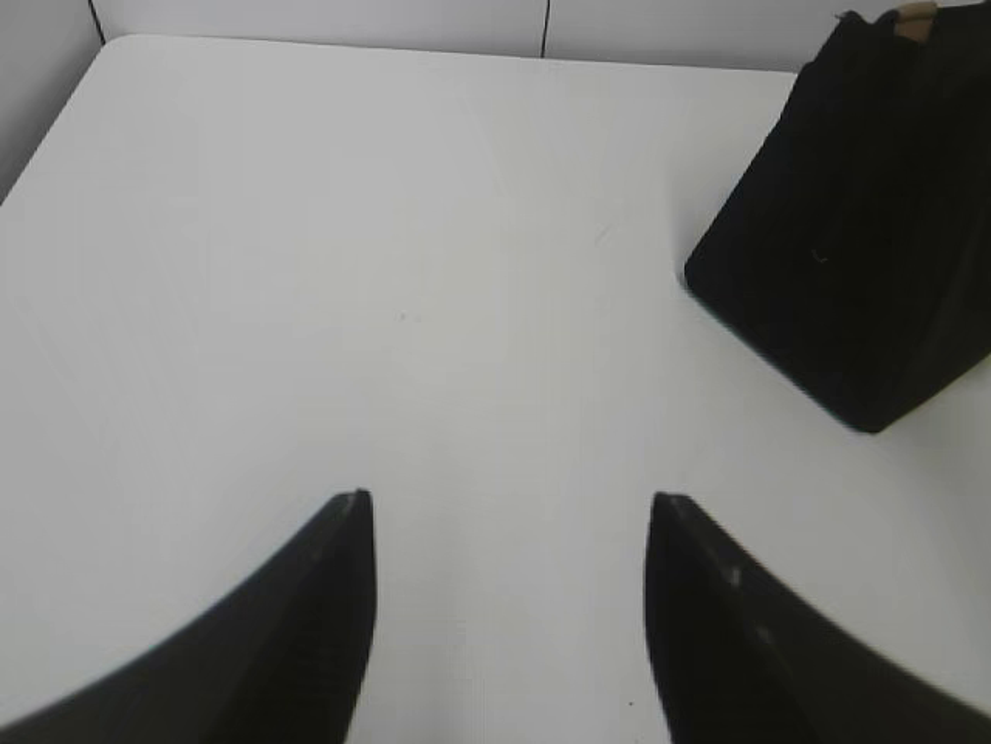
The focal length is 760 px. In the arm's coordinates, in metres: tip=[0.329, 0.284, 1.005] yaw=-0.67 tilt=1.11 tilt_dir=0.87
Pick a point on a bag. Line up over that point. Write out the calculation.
Bag: at (858, 234)
Going straight down, the gripper lands: below the image
Error right in the image ≈ 0.195 m
Error up in the image ≈ 0.259 m
Image right, in the arm's axes = (cos(yaw), sin(yaw)) = (cos(-0.67), sin(-0.67)) = (0.784, -0.621)
Image up, in the arm's axes = (-sin(yaw), cos(yaw)) = (0.621, 0.784)
Move = error right × image right + error up × image up = 0.195 × (0.784, -0.621) + 0.259 × (0.621, 0.784) = (0.314, 0.082) m
New position = tip + move = (0.329, 0.284) + (0.314, 0.082) = (0.643, 0.366) m
Length of the move = √(0.314² + 0.082²) = 0.325 m
Lined up before moving (within 0.02 m)? 0.325 ≥ 0.02, so no
